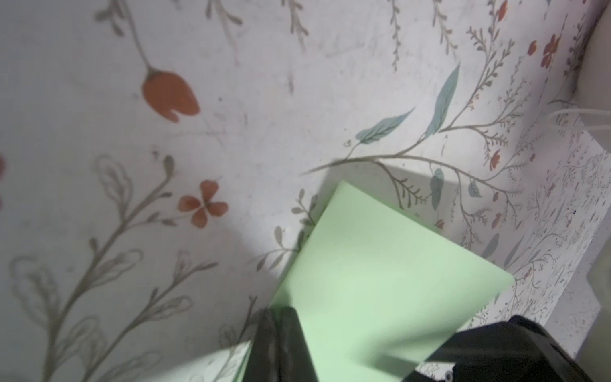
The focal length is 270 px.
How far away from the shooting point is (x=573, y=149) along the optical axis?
25.2 cm

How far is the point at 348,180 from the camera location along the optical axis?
0.321 feet

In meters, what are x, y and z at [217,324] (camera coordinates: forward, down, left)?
(0.086, 0.039, 0.028)

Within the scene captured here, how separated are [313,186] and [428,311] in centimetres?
7.9

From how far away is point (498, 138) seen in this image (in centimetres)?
15.8

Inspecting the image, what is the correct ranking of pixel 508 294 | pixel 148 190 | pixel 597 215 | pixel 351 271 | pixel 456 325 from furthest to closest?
pixel 597 215 → pixel 508 294 → pixel 456 325 → pixel 351 271 → pixel 148 190

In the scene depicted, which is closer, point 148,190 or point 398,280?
point 148,190

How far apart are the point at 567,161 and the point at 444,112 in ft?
0.699

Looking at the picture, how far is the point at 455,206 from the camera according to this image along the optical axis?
0.513 ft

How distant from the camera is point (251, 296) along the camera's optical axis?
9.0cm

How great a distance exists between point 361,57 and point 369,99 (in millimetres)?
13

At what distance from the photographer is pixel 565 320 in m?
0.572

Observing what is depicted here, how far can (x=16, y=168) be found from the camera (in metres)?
0.044

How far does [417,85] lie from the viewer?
101 mm

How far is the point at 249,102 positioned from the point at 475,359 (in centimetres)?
16.2

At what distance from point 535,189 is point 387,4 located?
0.721 feet

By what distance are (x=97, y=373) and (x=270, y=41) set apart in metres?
0.091

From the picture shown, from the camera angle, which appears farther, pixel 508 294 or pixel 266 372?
pixel 508 294

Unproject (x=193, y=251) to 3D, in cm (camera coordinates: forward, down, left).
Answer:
(7.2, 1.5, 3.1)

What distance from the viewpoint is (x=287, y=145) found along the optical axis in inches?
3.03

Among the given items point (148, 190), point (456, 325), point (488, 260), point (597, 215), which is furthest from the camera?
point (597, 215)

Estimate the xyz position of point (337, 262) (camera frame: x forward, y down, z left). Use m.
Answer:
(0.100, 0.023, -0.011)

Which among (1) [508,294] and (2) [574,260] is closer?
(1) [508,294]
